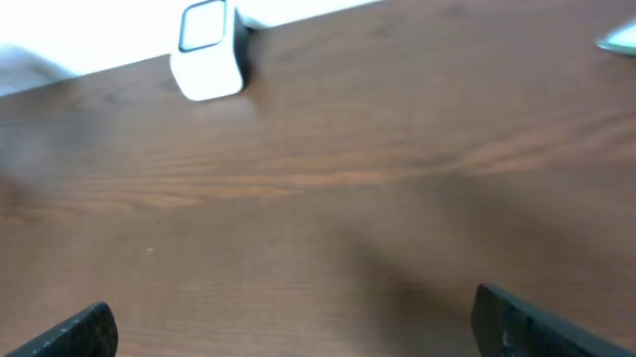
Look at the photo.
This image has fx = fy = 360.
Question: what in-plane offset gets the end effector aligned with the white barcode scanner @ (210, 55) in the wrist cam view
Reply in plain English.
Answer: The in-plane displacement between the gripper axis and the white barcode scanner @ (210, 55) amounts to 9.3 centimeters left and 4.7 centimeters up.

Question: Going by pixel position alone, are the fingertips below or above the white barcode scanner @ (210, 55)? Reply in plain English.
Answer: In the image, the fingertips are below the white barcode scanner @ (210, 55).

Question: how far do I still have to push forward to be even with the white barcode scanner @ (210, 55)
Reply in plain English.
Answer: The fingertips would draw level with the white barcode scanner @ (210, 55) after a forward move of 39.8 centimeters.

